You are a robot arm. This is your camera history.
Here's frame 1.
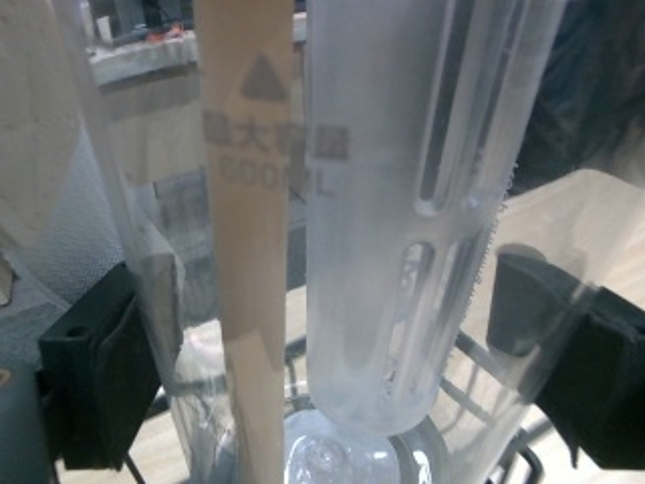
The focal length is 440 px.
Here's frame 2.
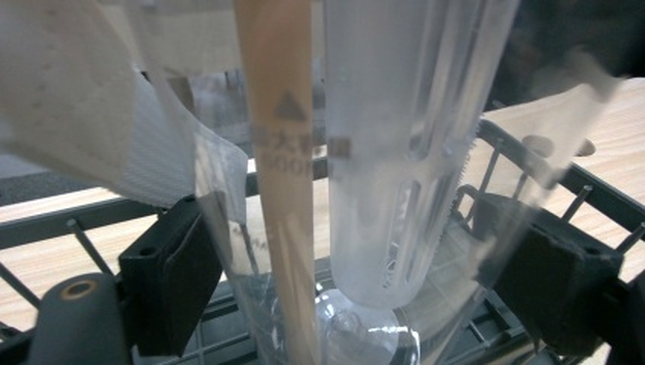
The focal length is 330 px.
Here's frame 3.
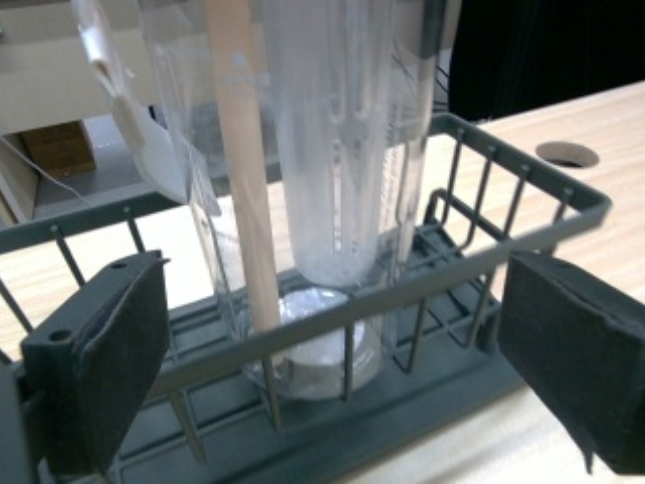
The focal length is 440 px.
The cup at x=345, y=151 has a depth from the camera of 10.7 cm.
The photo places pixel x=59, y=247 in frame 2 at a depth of 23.2 cm.
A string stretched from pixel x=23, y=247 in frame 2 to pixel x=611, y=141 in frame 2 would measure 52.9 cm.
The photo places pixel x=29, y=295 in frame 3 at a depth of 27.6 cm.
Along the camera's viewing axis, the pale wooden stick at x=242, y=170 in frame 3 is 10.5 cm out.
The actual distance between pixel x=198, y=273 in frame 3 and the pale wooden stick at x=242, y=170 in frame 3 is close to 20.1 cm.
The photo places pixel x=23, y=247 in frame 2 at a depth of 23.1 cm.
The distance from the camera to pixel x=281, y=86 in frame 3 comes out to 9.6 cm.
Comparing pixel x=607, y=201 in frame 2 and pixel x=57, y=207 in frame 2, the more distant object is pixel x=57, y=207 in frame 2.
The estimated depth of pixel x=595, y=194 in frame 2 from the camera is 12.3 cm.
